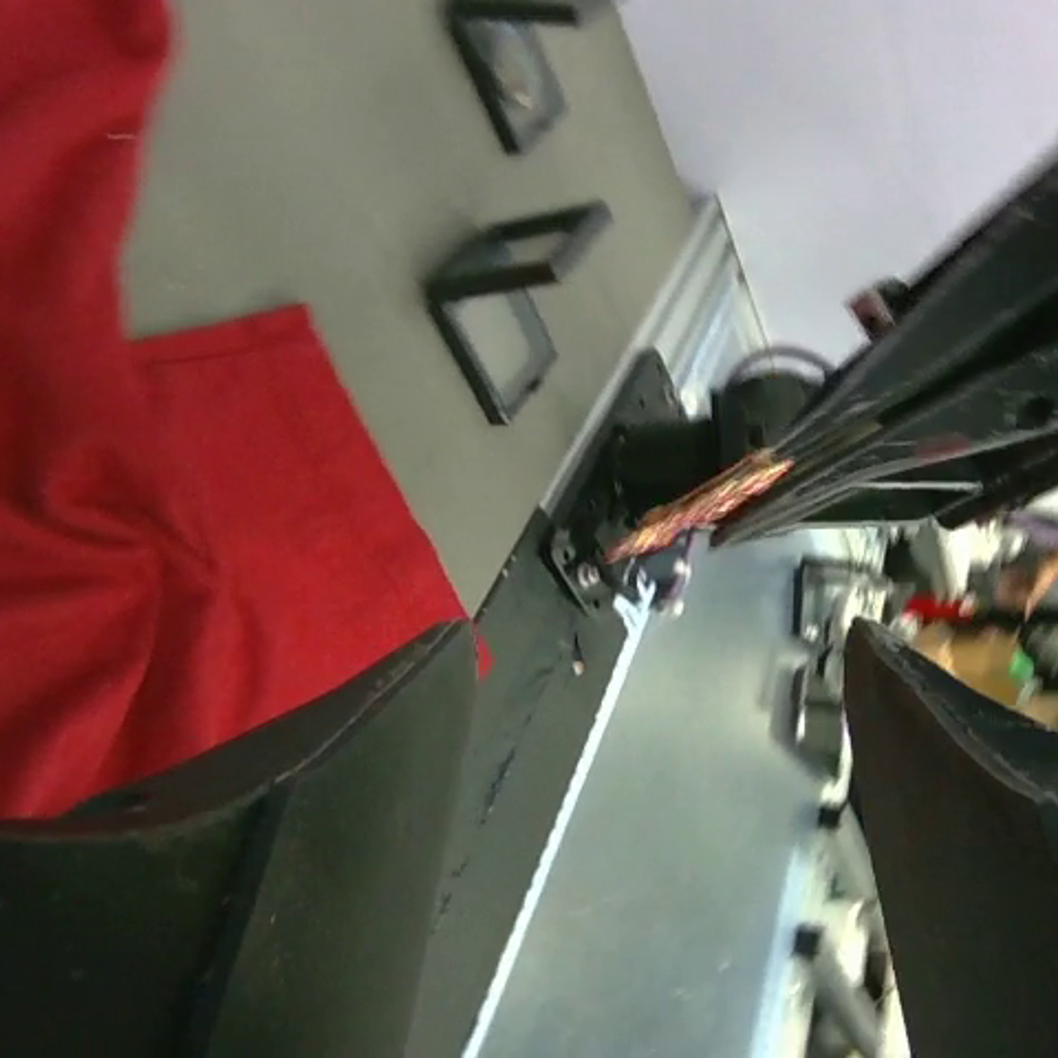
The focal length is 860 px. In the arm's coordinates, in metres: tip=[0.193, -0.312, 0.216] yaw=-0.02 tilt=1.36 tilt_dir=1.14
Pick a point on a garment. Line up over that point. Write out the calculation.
Garment: at (179, 545)
Where the gripper would land: (48, 679)
Offset right in the image ≈ 0.027 m
Offset up in the image ≈ 0.044 m
Image right, in the arm's axes = (cos(yaw), sin(yaw)) = (cos(-0.02), sin(-0.02)) = (1.000, -0.020)
Image up, in the arm's axes = (-sin(yaw), cos(yaw)) = (0.020, 1.000)
Move = offset right × image right + offset up × image up = 0.027 × (1.000, -0.020) + 0.044 × (0.020, 1.000) = (0.028, 0.043) m
New position = tip + move = (0.193, -0.312) + (0.028, 0.043) = (0.221, -0.269) m
Length of the move = √(0.028² + 0.043²) = 0.051 m
Lined up before moving (within 0.02 m)? 0.051 ≥ 0.02, so no
